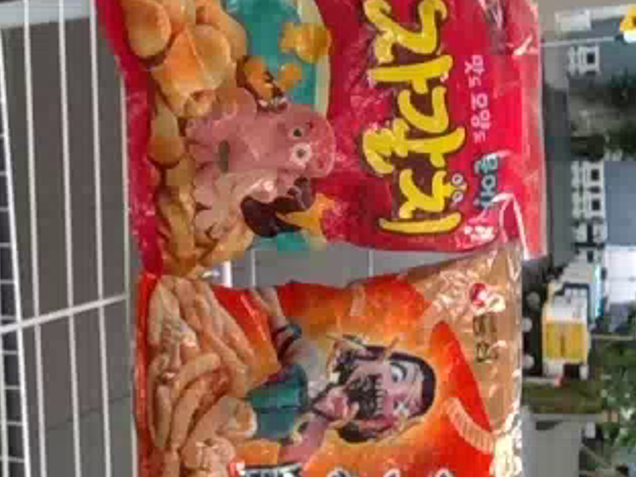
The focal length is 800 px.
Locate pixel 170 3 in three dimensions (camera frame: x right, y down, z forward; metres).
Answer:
(-0.074, -0.118, 0.391)

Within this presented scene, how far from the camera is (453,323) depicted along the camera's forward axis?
16.76 inches

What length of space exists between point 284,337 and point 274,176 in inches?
3.32

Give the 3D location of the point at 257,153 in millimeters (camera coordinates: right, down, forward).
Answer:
(-30, -42, 394)

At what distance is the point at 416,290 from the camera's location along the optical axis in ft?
1.393

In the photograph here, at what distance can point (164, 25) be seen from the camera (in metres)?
0.388

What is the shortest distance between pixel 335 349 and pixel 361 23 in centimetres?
16.3

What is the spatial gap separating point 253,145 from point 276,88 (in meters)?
0.030

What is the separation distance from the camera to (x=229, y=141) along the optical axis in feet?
1.288

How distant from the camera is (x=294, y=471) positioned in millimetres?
425

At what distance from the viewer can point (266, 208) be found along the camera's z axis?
0.418 metres

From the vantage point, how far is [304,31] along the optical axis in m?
0.392

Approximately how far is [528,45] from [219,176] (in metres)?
0.174

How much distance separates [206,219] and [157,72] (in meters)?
0.079

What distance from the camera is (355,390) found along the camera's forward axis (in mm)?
410

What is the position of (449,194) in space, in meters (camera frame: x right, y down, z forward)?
(0.066, -0.023, 0.410)

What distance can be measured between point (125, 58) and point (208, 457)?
8.13 inches

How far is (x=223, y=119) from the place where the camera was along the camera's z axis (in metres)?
0.391
